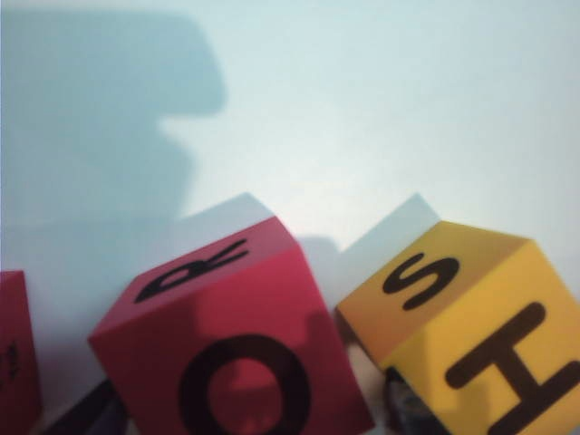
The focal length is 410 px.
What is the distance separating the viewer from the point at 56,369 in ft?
0.46

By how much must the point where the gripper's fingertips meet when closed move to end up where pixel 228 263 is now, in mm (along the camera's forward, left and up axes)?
(8, 8, 27)

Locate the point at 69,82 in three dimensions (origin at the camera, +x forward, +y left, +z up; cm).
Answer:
(12.8, 7.1, 4.2)

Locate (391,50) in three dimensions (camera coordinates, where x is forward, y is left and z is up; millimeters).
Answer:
(142, -32, 58)

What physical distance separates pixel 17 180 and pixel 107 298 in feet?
0.15

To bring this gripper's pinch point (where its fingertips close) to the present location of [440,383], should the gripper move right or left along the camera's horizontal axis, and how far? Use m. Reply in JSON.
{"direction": "right", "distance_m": 0.045}

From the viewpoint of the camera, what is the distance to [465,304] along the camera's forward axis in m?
0.10

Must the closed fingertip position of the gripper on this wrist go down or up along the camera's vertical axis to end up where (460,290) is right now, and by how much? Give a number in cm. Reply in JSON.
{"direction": "up", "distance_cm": 1.9}

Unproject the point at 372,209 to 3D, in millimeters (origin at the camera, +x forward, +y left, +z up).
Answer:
(149, -27, 3)

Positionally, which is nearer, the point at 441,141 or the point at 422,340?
the point at 422,340

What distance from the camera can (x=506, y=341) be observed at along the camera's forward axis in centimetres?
10.5

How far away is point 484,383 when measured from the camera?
0.11m

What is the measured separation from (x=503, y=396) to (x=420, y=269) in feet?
0.13

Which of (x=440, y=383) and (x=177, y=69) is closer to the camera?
(x=440, y=383)

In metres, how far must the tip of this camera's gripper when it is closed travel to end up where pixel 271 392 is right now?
0.004

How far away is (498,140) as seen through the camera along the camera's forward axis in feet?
0.50

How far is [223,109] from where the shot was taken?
0.14 m

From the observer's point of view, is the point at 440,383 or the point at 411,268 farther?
the point at 411,268

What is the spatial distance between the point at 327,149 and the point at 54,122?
87 mm

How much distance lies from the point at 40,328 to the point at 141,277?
1.57 inches

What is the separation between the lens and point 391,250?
0.15m

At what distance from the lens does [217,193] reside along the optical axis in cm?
13.9

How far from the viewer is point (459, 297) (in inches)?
4.10

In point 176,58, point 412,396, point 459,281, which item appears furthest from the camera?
point 176,58

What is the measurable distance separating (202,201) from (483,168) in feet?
0.34

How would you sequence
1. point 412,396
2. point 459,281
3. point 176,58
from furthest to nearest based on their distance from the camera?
point 176,58 > point 459,281 > point 412,396

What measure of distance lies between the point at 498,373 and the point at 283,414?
0.06m
